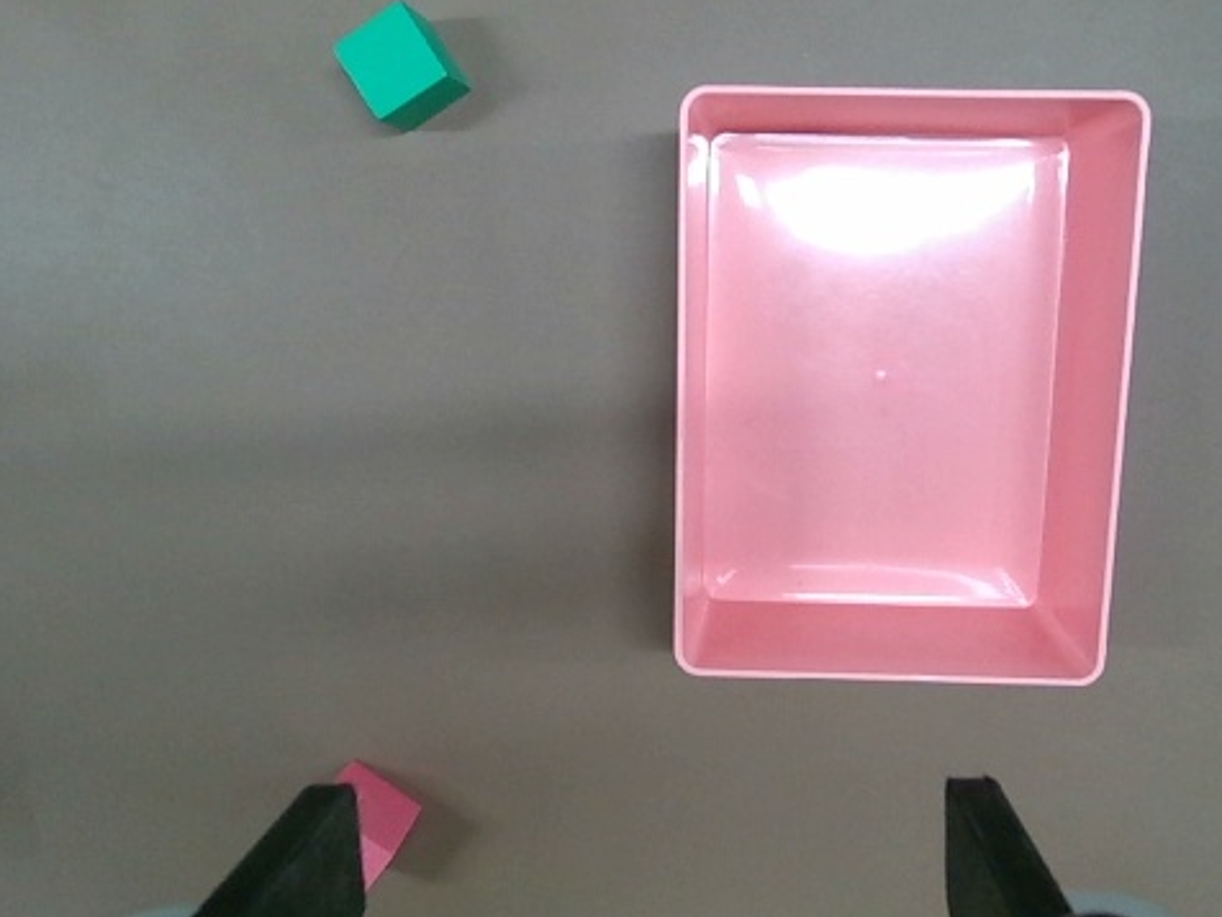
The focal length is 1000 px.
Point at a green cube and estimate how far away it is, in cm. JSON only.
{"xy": [396, 62], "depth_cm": 56.3}
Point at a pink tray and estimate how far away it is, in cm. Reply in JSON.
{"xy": [910, 260], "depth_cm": 61.9}
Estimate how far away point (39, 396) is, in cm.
66.4
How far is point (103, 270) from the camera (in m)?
0.647
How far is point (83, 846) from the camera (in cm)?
72.8
